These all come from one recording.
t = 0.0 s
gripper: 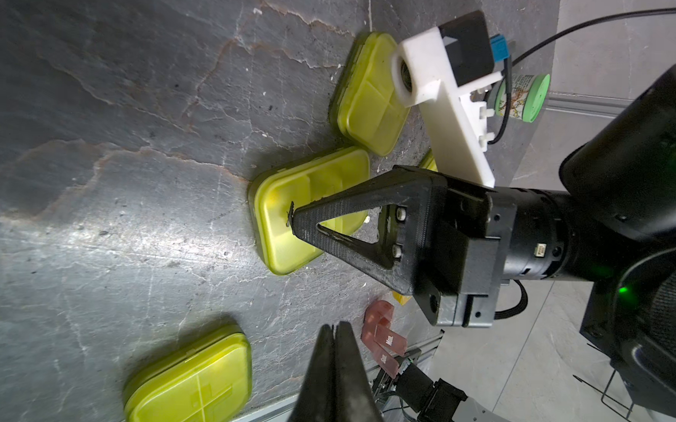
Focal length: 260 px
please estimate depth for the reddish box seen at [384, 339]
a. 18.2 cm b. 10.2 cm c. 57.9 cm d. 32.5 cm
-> d
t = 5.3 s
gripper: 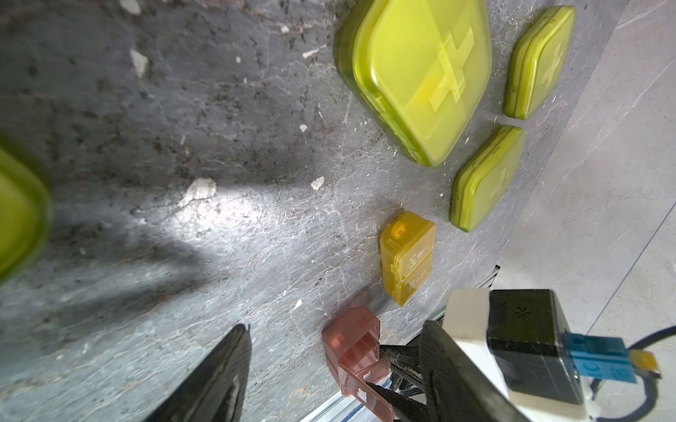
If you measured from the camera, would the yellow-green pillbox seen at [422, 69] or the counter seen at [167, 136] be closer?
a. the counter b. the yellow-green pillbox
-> a
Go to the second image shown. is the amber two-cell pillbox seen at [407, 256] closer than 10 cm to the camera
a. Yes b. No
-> b
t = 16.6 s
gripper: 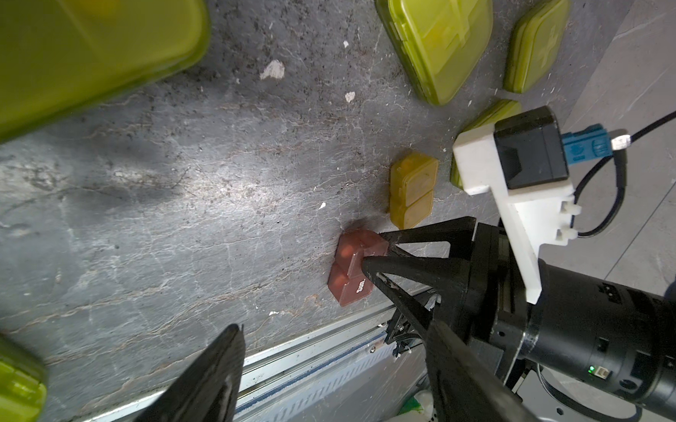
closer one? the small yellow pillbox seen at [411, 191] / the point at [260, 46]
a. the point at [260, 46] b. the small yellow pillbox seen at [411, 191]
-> a
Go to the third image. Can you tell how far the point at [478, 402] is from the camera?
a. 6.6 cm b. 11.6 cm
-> a
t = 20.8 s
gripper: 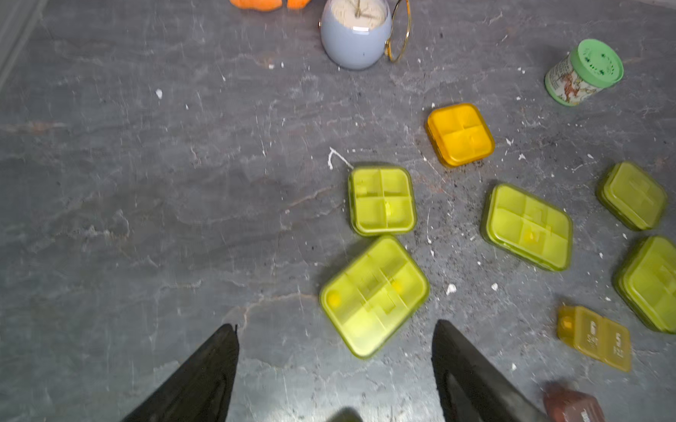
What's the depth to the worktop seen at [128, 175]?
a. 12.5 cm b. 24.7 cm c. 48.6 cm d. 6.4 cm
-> b
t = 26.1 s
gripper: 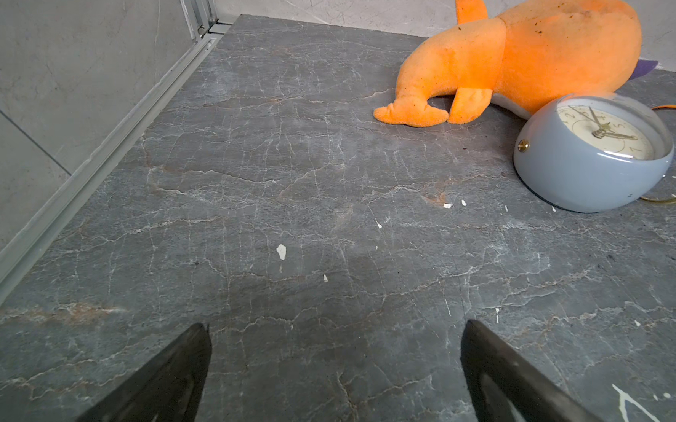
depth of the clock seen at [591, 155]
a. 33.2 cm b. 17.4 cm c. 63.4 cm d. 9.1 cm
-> b
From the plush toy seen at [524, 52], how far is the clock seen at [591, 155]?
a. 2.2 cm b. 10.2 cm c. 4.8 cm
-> b
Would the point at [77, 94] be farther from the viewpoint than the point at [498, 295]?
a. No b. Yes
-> b
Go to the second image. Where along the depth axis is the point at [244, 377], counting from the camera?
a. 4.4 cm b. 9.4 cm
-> b
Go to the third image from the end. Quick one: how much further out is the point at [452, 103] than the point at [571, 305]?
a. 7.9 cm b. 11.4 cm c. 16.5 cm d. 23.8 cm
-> a
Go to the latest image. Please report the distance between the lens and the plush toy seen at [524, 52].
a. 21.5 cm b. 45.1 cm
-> a
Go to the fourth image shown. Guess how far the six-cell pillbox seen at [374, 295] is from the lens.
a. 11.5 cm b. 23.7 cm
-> b
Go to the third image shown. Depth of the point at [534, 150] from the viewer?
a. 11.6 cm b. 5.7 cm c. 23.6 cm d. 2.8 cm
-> a
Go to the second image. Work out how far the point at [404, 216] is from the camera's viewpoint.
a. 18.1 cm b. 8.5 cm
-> a
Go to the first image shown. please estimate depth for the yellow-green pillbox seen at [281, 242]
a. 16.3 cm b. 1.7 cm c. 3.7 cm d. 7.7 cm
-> a
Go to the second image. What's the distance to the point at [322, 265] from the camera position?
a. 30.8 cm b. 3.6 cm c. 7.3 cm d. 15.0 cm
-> d
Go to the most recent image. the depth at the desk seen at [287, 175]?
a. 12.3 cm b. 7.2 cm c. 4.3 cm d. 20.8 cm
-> d
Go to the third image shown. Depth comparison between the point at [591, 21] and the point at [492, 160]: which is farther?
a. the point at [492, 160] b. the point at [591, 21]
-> b
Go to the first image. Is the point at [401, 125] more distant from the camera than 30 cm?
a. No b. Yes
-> a
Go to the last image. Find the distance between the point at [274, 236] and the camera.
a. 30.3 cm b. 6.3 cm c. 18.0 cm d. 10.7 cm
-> c
